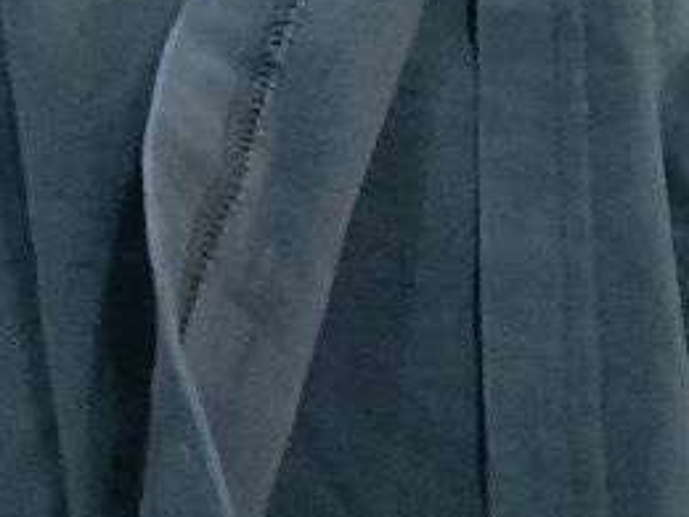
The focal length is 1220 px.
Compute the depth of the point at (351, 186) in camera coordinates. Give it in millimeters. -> approximately 250 millimeters
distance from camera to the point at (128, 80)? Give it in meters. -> approximately 0.260 meters
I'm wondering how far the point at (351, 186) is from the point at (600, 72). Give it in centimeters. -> approximately 5.9 centimeters
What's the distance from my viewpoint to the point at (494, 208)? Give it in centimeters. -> approximately 25.2 centimeters
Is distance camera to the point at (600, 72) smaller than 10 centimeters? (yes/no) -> no
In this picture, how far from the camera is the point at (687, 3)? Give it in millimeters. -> approximately 276 millimeters
